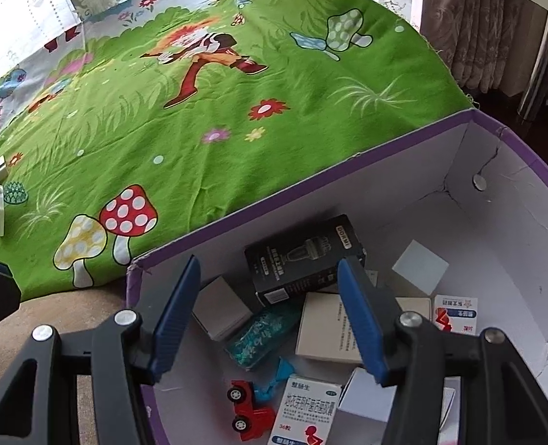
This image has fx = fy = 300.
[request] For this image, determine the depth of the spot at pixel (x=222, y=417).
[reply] 20.7 cm
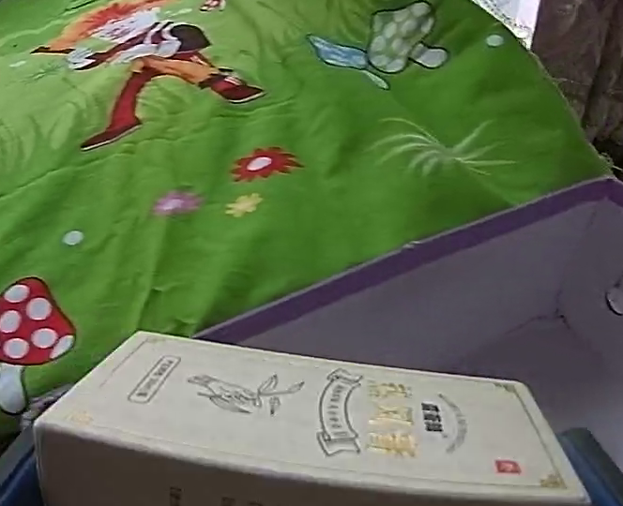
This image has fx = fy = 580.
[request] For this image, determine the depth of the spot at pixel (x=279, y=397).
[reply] 10.8 cm
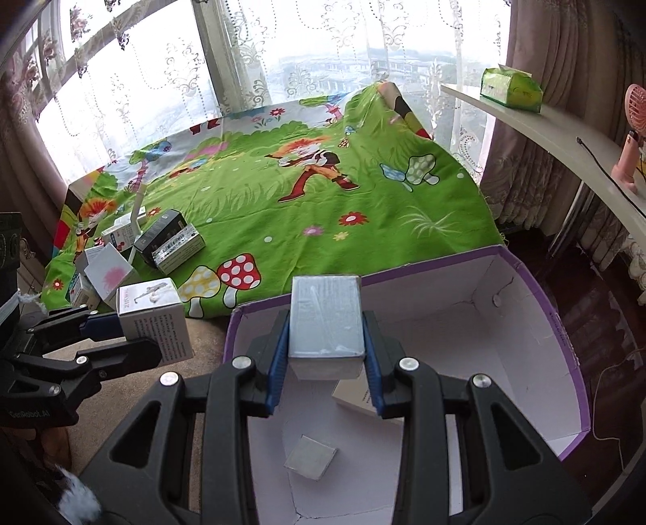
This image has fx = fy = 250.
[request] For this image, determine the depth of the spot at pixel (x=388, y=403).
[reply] 6.5 cm
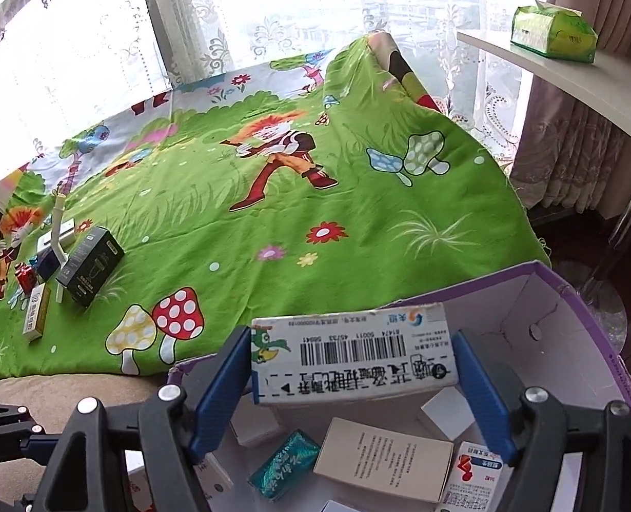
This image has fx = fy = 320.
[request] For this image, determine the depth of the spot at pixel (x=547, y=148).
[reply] 70.7 cm
